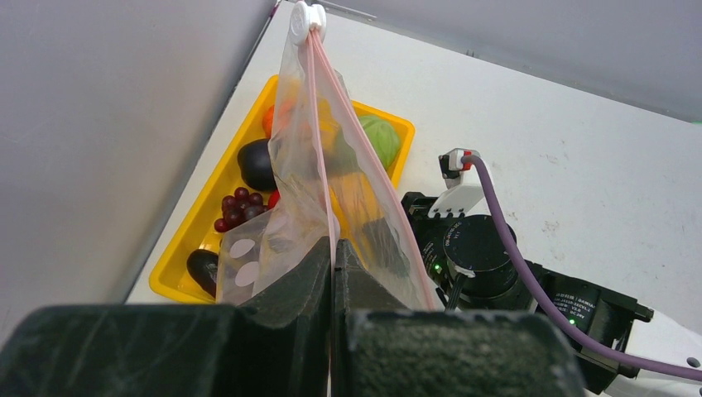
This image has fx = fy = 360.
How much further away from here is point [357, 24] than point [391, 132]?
Around 21 cm
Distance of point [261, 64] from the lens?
Around 66 cm
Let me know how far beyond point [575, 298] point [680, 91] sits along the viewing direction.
Around 45 cm
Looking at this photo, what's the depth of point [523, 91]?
Around 73 cm
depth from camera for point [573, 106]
Around 73 cm
